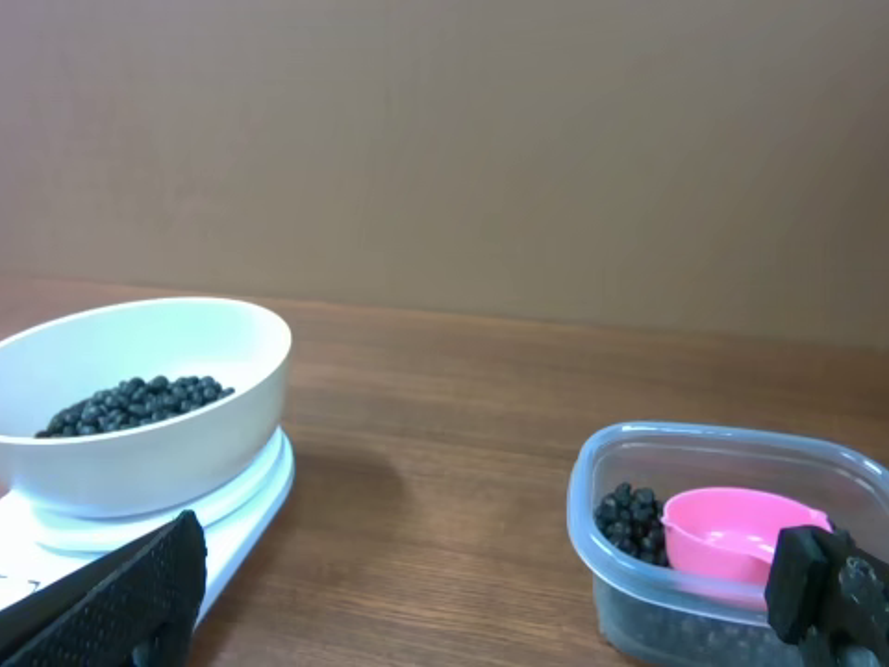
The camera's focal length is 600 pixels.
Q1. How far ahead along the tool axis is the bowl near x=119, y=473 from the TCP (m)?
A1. 0.149 metres.

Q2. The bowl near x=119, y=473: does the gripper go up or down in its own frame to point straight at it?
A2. Down.

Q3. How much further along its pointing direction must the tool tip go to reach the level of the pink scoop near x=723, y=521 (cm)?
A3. 16.5 centimetres.

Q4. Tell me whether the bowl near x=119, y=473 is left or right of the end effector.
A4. Left.

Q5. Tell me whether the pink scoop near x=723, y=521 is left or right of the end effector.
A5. Right.

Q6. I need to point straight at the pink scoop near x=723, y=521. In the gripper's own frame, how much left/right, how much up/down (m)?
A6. 0.113 metres right, 0.142 metres down.

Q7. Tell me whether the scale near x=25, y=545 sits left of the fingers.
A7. Yes.

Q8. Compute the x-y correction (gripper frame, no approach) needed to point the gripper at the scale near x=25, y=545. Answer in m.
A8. 0.244 metres left, 0.156 metres down.

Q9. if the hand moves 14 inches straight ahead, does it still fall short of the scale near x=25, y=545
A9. No.

